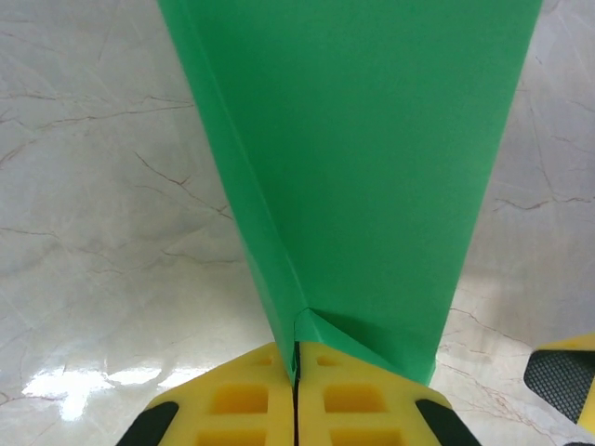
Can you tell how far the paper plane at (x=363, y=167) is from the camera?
About 13.1cm.
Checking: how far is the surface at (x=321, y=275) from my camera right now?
About 13.2cm.
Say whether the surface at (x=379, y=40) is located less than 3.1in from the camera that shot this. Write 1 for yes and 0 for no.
0
